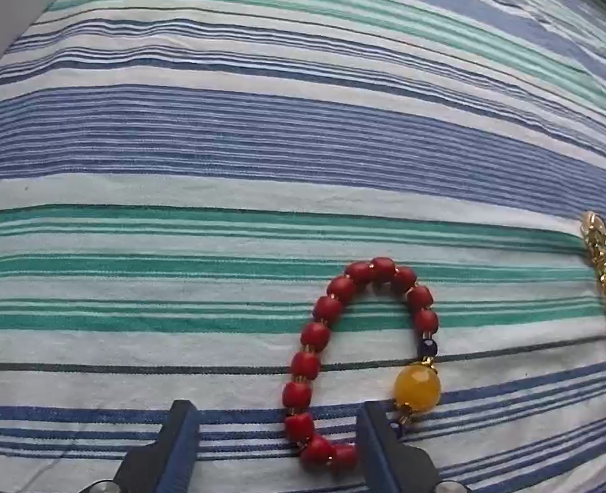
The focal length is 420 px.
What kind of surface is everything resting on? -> A striped cloth
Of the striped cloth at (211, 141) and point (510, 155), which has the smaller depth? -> striped cloth at (211, 141)
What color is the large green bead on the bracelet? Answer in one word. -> Yellow
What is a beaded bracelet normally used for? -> Wearing as jewelry
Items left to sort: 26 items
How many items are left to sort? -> There are 26 items left to sort.
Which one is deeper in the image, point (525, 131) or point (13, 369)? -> point (525, 131)
